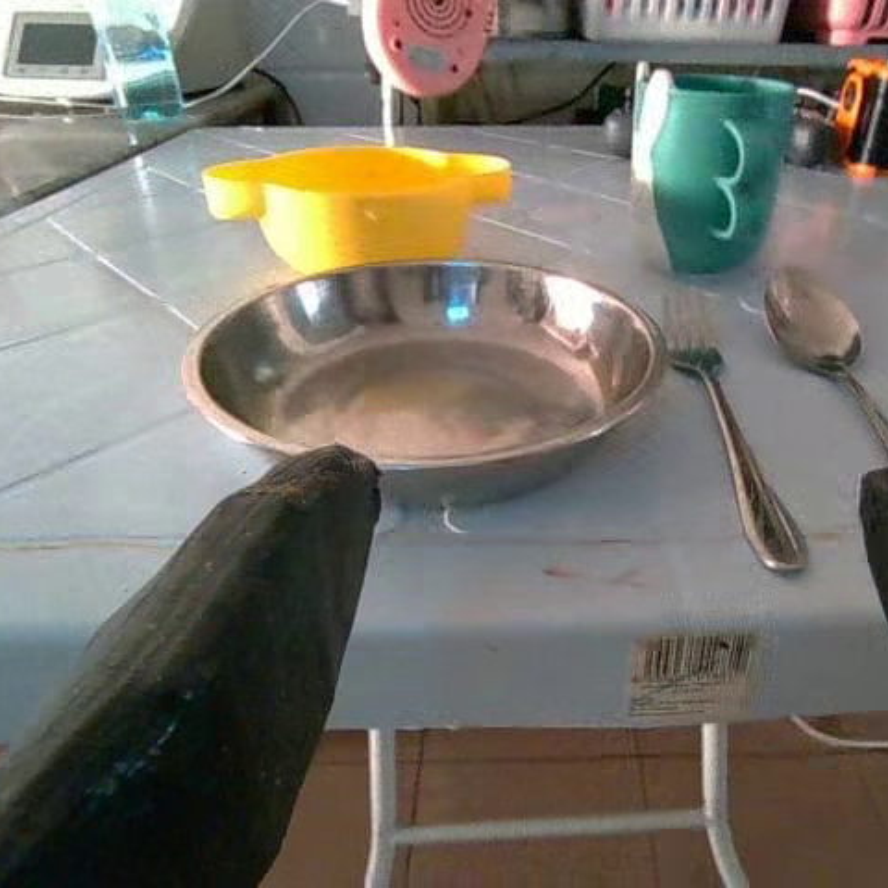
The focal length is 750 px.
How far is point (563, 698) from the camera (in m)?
0.199
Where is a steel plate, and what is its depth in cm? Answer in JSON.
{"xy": [428, 380], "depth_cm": 29.0}
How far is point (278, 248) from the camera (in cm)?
35.0
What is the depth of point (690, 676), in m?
0.199
